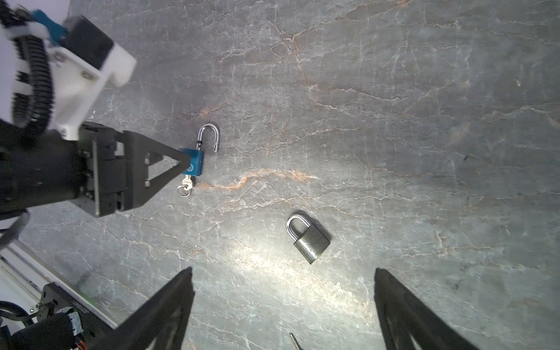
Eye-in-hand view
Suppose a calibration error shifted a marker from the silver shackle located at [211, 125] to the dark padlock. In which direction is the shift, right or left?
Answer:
right
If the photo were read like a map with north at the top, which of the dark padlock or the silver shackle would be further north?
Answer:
the silver shackle
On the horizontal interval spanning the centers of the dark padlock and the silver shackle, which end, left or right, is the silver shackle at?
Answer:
left
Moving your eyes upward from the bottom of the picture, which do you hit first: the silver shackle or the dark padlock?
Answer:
the dark padlock
